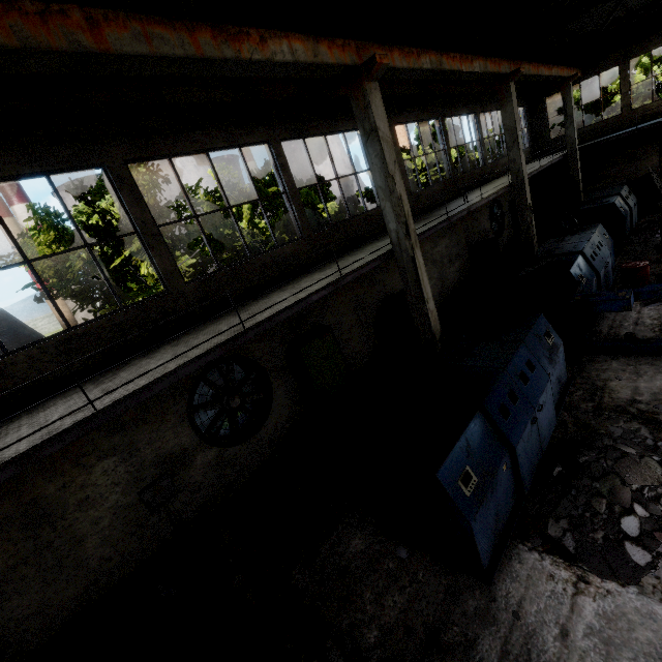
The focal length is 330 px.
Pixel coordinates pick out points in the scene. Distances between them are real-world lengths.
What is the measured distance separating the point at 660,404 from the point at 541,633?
4908 mm

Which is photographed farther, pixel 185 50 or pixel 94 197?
pixel 94 197

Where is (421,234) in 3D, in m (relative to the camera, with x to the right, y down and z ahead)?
(2.51, -2.68, 9.16)

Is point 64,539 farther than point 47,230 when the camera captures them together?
No

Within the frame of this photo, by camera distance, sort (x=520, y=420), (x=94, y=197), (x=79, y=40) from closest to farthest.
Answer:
1. (x=79, y=40)
2. (x=520, y=420)
3. (x=94, y=197)

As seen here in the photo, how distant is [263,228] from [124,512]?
16.9 metres

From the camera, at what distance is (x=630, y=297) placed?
6.89 metres

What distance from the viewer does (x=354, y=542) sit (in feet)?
19.2

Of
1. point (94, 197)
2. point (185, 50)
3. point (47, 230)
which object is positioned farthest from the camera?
point (47, 230)

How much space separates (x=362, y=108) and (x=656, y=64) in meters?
45.8

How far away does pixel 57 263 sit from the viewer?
38.6 ft

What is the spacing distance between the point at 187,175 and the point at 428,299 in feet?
259

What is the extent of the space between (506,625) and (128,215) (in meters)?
9.00

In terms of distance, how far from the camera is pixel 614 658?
3572mm

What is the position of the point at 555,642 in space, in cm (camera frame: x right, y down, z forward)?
(261, 361, 383)

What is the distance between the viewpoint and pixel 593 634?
12.4 ft

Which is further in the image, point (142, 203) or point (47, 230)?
point (47, 230)

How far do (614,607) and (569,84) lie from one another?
79.8 feet

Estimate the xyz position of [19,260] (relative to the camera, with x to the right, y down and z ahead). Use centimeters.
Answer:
(-1047, -238, 1111)

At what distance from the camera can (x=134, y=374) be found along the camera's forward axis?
5.23 m

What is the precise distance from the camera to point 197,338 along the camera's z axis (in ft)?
20.3

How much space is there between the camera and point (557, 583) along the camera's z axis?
14.2 feet

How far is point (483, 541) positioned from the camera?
4629 mm
